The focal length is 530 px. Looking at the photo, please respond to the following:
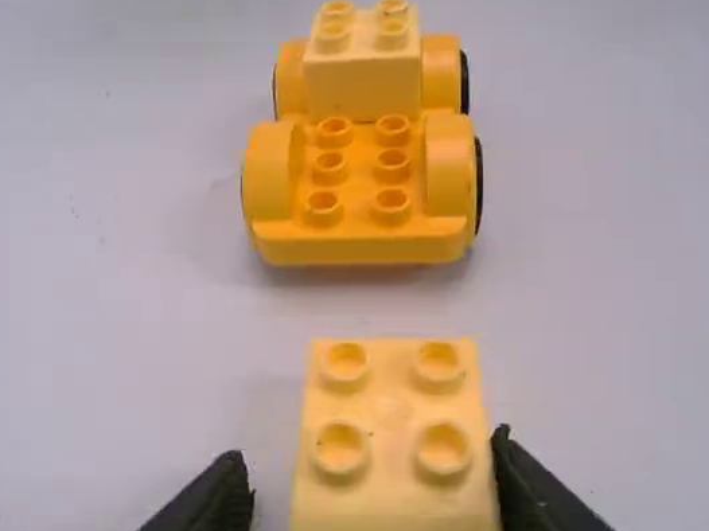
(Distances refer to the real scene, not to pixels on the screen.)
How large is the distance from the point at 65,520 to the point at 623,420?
114 millimetres

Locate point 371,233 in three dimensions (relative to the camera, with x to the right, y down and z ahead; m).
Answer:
(0.004, -0.007, 0.120)

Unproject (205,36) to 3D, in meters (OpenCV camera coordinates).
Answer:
(-0.069, -0.106, 0.247)

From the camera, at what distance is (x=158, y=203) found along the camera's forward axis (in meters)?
0.166

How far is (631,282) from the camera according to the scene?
0.131 m

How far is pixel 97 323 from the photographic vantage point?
13.5 centimetres

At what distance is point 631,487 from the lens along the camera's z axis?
0.097m

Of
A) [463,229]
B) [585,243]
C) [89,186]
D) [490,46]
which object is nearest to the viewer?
[463,229]

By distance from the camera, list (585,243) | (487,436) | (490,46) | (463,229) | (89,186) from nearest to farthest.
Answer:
(487,436) < (463,229) < (585,243) < (89,186) < (490,46)

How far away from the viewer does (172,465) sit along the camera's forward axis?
0.107m

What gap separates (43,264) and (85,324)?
1.19 inches

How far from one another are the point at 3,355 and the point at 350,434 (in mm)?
99

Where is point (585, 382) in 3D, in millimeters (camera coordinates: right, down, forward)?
(51, 26, 113)

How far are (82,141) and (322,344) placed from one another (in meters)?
0.147

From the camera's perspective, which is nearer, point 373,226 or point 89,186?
point 373,226

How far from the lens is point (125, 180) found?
6.91 inches

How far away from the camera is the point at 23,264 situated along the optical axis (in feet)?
0.499

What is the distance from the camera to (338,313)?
0.431ft

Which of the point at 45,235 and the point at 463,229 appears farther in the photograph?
the point at 45,235

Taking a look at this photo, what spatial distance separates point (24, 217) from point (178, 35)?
0.127 m

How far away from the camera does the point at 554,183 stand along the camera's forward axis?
15.9cm

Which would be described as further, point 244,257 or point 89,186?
point 89,186

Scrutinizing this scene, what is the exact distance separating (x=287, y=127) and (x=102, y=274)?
6.6 centimetres
